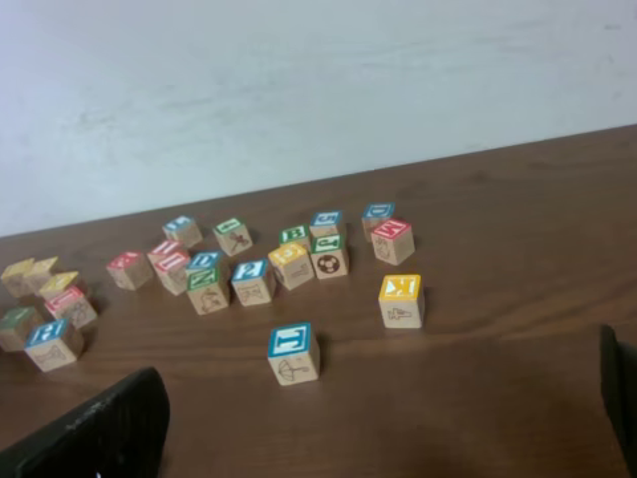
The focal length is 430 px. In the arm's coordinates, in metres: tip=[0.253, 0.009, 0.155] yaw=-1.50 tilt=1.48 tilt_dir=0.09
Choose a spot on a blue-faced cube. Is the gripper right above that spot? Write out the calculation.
Blue-faced cube: at (53, 344)
Going straight down, the gripper lands: below the picture
Offset right in the picture ≈ -0.304 m
Offset up in the picture ≈ 0.207 m
Picture right, in the arm's axes = (cos(yaw), sin(yaw)) = (cos(-1.50), sin(-1.50)) = (0.071, -0.997)
Picture up, in the arm's axes = (-sin(yaw), cos(yaw)) = (0.997, 0.071)
Move = offset right · picture right + offset up · picture up = -0.304 · (0.071, -0.997) + 0.207 · (0.997, 0.071) = (0.185, 0.318) m
New position = tip + move = (0.253, 0.009) + (0.185, 0.318) = (0.438, 0.327) m
Distance to move = √(0.185² + 0.318²) = 0.368 m
Lined up (within 0.02 m)? 0.368 ≥ 0.02, so no
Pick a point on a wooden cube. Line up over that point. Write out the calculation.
Wooden cube: at (292, 347)
Going straight down, the gripper lands: below the picture
Offset right in the picture ≈ -0.080 m
Offset up in the picture ≈ 0.161 m
Picture right, in the arm's axes = (cos(yaw), sin(yaw)) = (cos(-1.50), sin(-1.50)) = (0.071, -0.997)
Picture up, in the arm's axes = (-sin(yaw), cos(yaw)) = (0.997, 0.071)
Move = offset right · picture right + offset up · picture up = -0.080 · (0.071, -0.997) + 0.161 · (0.997, 0.071) = (0.155, 0.091) m
New position = tip + move = (0.253, 0.009) + (0.155, 0.091) = (0.408, 0.100) m
Distance to move = √(0.155² + 0.091²) = 0.180 m
Already lined up (within 0.02 m)? 0.180 ≥ 0.02, so no
